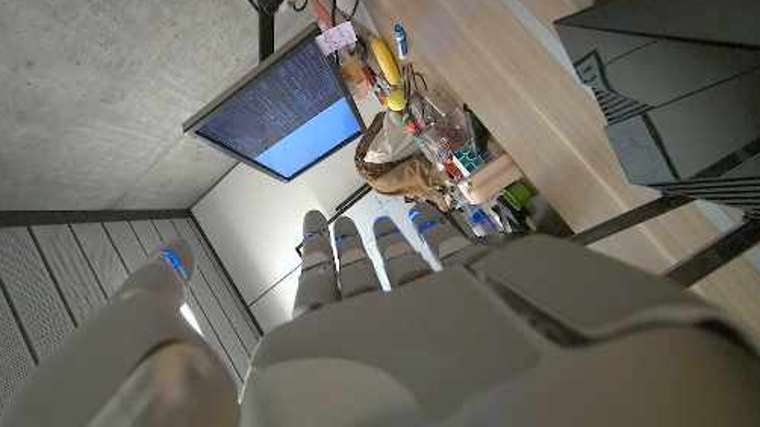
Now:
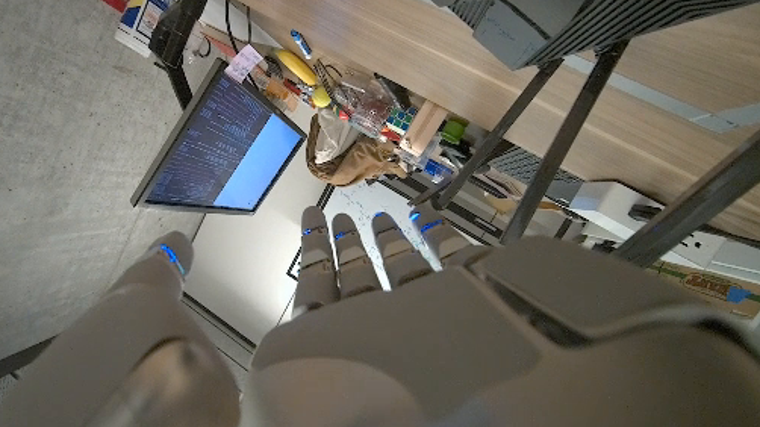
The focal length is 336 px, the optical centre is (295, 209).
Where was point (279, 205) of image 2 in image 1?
[313, 183]
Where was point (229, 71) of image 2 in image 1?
[319, 40]
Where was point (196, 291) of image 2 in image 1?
[207, 226]
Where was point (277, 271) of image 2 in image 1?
[289, 244]
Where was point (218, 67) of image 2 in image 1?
[311, 32]
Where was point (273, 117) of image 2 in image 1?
[342, 100]
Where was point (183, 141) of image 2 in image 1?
[251, 90]
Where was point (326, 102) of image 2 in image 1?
[399, 106]
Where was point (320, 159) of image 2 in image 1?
[369, 158]
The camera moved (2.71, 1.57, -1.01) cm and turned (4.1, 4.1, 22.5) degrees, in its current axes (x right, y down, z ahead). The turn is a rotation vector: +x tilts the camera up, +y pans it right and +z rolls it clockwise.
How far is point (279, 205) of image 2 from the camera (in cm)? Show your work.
Same point in image 1: (313, 183)
Lens distortion: small
Without the rotation = (313, 183) rotated by (-4.1, -4.1, -22.5) degrees = (283, 206)
Parallax in x = 283 − 279 = 4 px, too small to triangulate
Depth by eye ≈ 248.1 cm
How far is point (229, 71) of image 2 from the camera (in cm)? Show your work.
Same point in image 1: (319, 40)
Lens distortion: small, but non-square pixels can throw off triangulation
Depth by eye ≈ 74.1 cm
